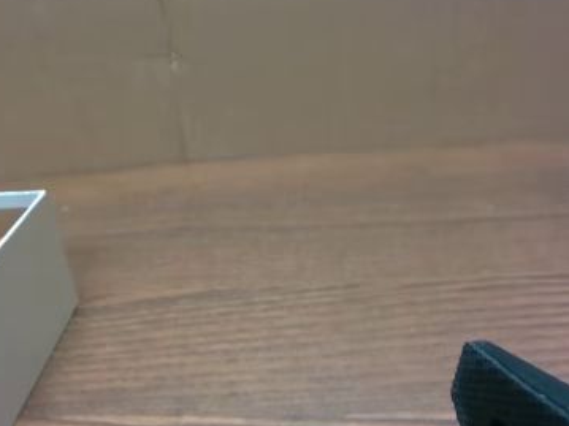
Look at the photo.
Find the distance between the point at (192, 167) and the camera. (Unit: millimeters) roughly 617 mm
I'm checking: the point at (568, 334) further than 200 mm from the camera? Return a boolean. true
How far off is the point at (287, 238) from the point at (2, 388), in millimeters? roughly 263 mm
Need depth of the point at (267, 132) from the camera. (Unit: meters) roughly 0.613 m
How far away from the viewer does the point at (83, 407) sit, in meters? roughly 0.314 m
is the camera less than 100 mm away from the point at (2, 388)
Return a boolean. false
